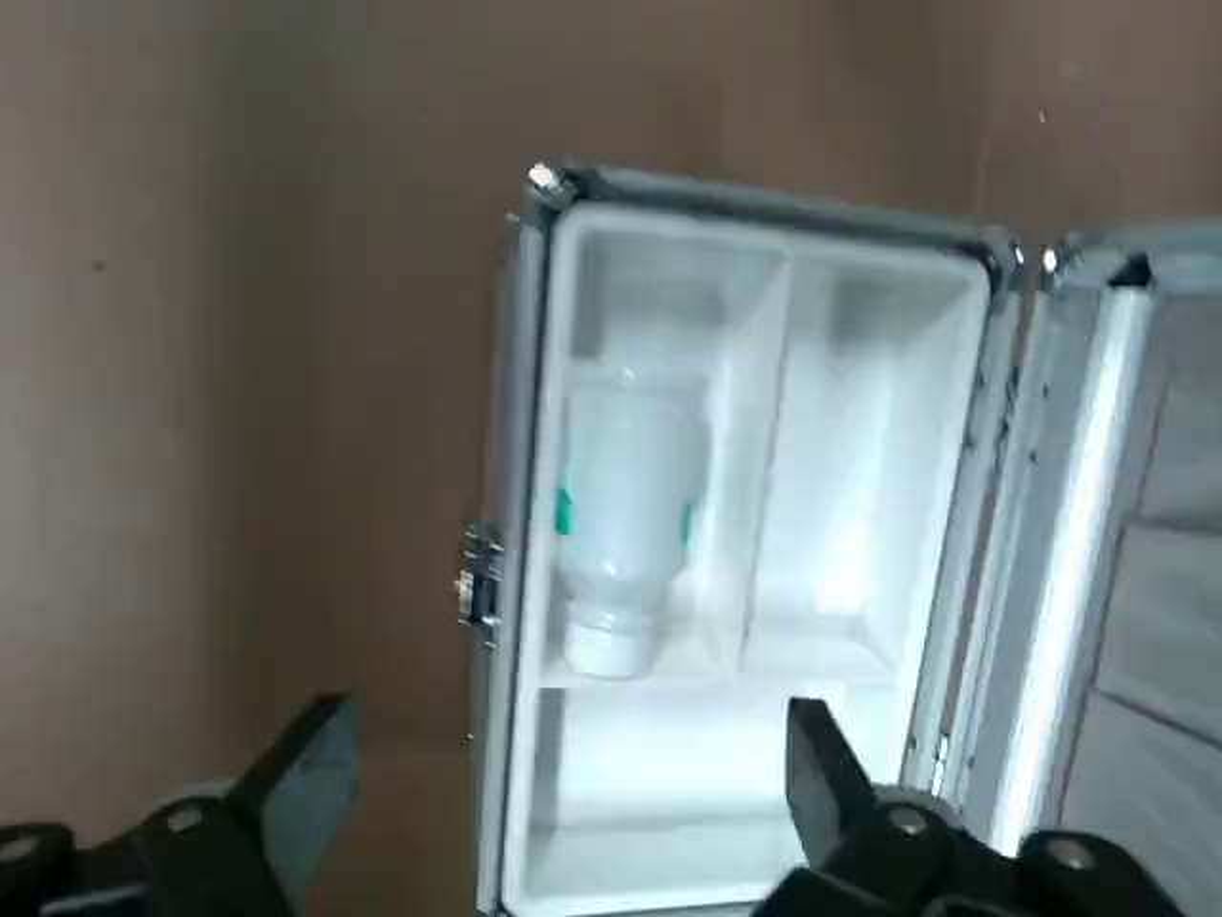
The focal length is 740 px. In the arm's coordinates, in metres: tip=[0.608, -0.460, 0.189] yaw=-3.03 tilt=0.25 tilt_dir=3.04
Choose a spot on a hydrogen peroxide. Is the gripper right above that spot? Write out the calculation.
Hydrogen peroxide: at (634, 518)
Where the gripper would land: (535, 597)
Offset right in the image ≈ 0.030 m
Offset up in the image ≈ 0.024 m
Image right, in the arm's axes = (cos(yaw), sin(yaw)) = (cos(-3.03), sin(-3.03)) = (-0.994, -0.111)
Image up, in the arm's axes = (-sin(yaw), cos(yaw)) = (0.111, -0.994)
Move = offset right × image right + offset up × image up = 0.030 × (-0.994, -0.111) + 0.024 × (0.111, -0.994) = (-0.027, -0.027) m
New position = tip + move = (0.608, -0.460) + (-0.027, -0.027) = (0.581, -0.487) m
Distance to move = √((-0.027)² + (-0.027)²) = 0.038 m
Lined up (within 0.02 m)? 0.038 ≥ 0.02, so no
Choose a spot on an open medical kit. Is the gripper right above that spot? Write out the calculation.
Open medical kit: at (736, 554)
Where the gripper would land: (535, 597)
Offset right in the image ≈ 0.072 m
Offset up in the image ≈ 0.003 m
Image right, in the arm's axes = (cos(yaw), sin(yaw)) = (cos(-3.03), sin(-3.03)) = (-0.994, -0.111)
Image up, in the arm's axes = (-sin(yaw), cos(yaw)) = (0.111, -0.994)
Move = offset right × image right + offset up × image up = 0.072 × (-0.994, -0.111) + 0.003 × (0.111, -0.994) = (-0.071, -0.011) m
New position = tip + move = (0.608, -0.460) + (-0.071, -0.011) = (0.537, -0.471) m
Distance to move = √((-0.071)² + (-0.011)²) = 0.072 m
Lined up (within 0.02 m)? 0.072 ≥ 0.02, so no
